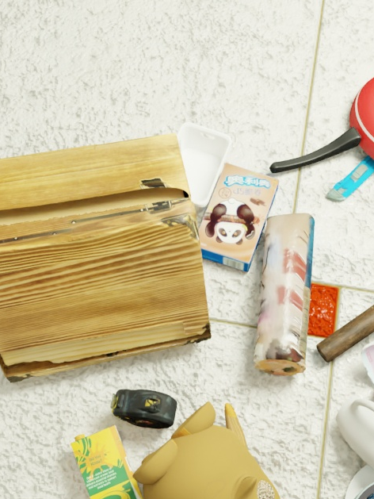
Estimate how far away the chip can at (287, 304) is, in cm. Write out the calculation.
Opposite edges: (291, 213), (278, 375)
Real size parallel to the image plane: about 22.7 cm
Size in pixels = sqrt((291 - 278)^2 + (375 - 213)^2) = 163 px
Focal length: about 730 px
Depth = focal length * real size / size in pixels = 730 * 22.7 / 163 = 101.7 cm
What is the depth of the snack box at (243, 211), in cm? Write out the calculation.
Opposite edges: (251, 171), (218, 262)
Real size parallel to the image plane: about 14.4 cm
Size in pixels = sqrt((251 - 218)^2 + (262 - 171)^2) = 97 px
Depth = focal length * real size / size in pixels = 730 * 14.4 / 97 = 108.4 cm
